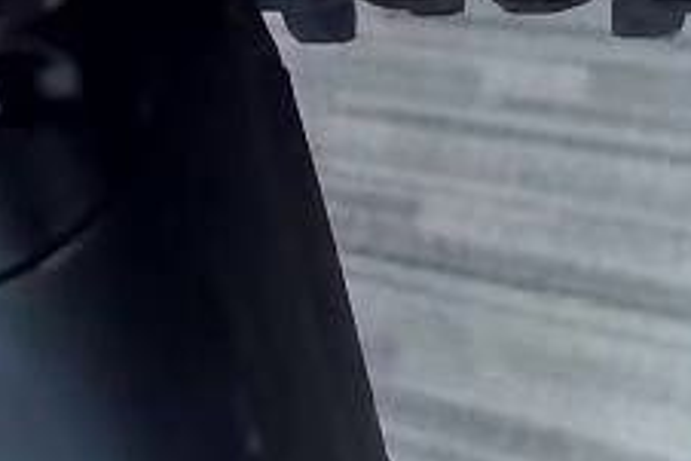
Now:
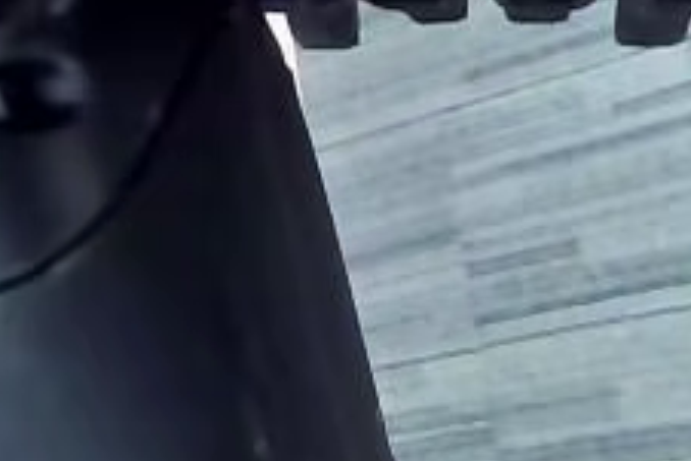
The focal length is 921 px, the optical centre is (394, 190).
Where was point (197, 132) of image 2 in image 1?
on the gripper
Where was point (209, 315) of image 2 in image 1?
on the gripper
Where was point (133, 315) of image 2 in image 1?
on the gripper
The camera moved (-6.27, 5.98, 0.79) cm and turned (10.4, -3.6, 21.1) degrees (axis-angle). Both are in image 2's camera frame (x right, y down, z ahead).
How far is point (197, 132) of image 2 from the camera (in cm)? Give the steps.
Same point in image 1: it moves with the camera, so can't triangulate
Depth by eye: about 5.6 cm
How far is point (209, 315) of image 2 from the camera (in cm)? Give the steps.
Same point in image 1: it moves with the camera, so can't triangulate
Depth by eye: about 5.7 cm
